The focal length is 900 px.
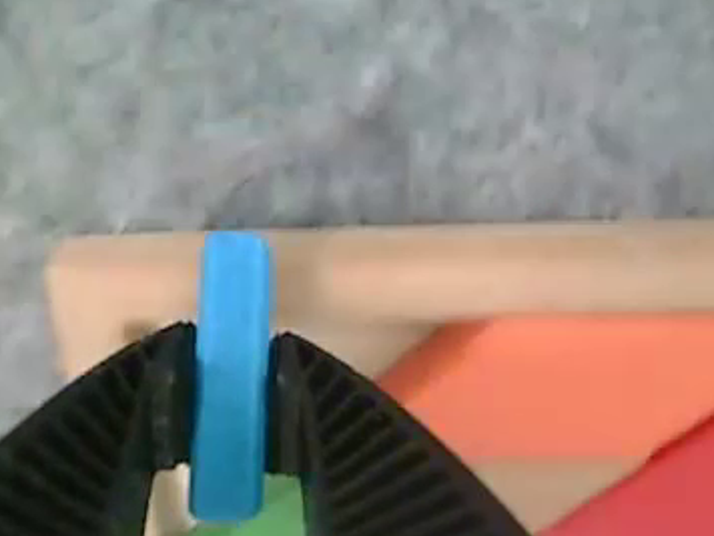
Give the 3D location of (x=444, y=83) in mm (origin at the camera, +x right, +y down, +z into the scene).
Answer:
(12, -25, 122)

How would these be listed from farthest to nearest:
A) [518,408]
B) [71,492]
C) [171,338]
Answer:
[518,408], [171,338], [71,492]

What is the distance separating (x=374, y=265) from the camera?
0.13m

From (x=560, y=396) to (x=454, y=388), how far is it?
0.01m

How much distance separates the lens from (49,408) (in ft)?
0.34

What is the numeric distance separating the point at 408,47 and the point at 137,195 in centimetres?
4.4

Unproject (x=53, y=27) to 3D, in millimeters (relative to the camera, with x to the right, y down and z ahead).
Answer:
(-40, -32, 116)

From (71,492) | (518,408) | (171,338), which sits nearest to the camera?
(71,492)

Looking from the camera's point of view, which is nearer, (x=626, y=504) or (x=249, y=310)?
(x=249, y=310)

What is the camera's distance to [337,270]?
0.13 m

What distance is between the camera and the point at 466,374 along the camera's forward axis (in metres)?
0.14

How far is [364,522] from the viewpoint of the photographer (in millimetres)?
94

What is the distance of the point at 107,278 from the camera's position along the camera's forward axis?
0.423 feet

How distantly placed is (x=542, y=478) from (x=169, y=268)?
66 mm

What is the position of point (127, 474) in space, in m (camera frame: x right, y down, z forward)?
(-0.025, 0.022, 0.097)

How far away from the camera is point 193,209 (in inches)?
5.16

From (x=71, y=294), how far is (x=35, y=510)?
4.5cm

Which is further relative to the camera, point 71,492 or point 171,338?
point 171,338

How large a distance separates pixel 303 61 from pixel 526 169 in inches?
1.37

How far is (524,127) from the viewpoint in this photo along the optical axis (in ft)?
0.41

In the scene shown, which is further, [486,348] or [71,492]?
[486,348]

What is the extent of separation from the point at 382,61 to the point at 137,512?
0.06 m

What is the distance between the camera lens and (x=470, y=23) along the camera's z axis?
11.8 centimetres
